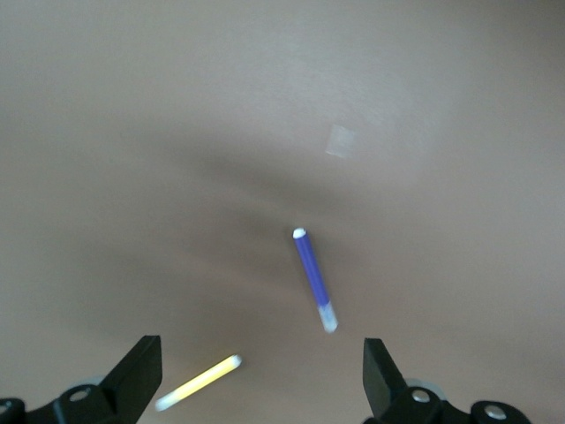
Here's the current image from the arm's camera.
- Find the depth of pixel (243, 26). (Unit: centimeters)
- 33.5 cm
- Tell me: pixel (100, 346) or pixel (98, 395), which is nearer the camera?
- pixel (98, 395)
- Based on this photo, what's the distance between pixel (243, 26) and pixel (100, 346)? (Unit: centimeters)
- 42.5 cm
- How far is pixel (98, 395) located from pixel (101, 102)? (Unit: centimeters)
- 33.8 cm
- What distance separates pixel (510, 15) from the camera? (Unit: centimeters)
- 32.3 cm
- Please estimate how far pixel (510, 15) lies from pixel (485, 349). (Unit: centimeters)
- 37.3 cm
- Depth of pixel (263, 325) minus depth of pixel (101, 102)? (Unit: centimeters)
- 6.6 cm
